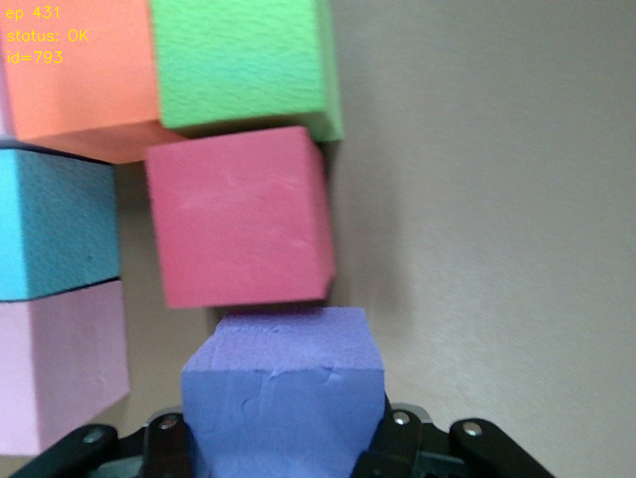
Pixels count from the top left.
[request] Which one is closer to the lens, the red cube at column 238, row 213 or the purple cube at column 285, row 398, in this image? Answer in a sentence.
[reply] In the comparison between the red cube at column 238, row 213 and the purple cube at column 285, row 398, the closer to the camera is the purple cube.
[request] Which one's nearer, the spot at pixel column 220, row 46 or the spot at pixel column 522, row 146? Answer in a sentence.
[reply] From the camera's viewpoint, the closer of the spot at pixel column 220, row 46 and the spot at pixel column 522, row 146 is the spot at pixel column 220, row 46.
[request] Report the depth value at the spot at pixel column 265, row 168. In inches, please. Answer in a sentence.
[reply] The estimated depth of the spot at pixel column 265, row 168 from the camera is 5.1 inches.
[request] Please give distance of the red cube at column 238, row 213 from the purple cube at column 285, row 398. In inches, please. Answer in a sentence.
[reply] The real-world distance between the red cube at column 238, row 213 and the purple cube at column 285, row 398 is approximately 2.4 inches.
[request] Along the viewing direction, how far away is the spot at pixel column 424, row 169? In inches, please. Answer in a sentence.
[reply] From the look of it, the spot at pixel column 424, row 169 is 7.3 inches from the camera.
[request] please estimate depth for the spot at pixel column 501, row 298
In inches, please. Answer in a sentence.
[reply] The camera's distance to the spot at pixel column 501, row 298 comes out to 7.3 inches.
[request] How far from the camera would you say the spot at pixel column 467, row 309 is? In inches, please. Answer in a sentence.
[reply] From where the picture was taken, the spot at pixel column 467, row 309 is about 7.3 inches away.
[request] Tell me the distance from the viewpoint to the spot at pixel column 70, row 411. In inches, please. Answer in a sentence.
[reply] The range from the camera to the spot at pixel column 70, row 411 is 6.6 inches.
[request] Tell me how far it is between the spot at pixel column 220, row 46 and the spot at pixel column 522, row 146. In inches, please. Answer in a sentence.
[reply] The actual distance between the spot at pixel column 220, row 46 and the spot at pixel column 522, row 146 is close to 5.5 inches.
